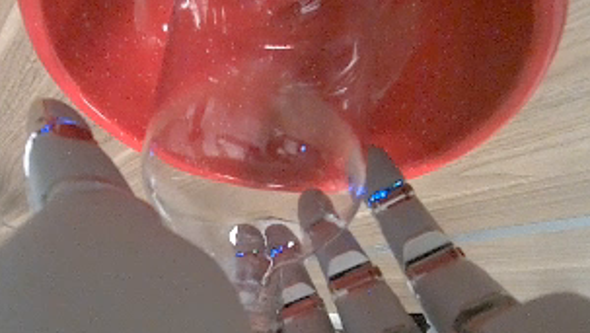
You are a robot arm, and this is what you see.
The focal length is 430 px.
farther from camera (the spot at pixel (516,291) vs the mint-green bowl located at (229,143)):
no mint-green bowl in view
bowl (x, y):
(497,78)
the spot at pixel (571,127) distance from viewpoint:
25.9 cm
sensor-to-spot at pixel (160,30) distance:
19.3 cm
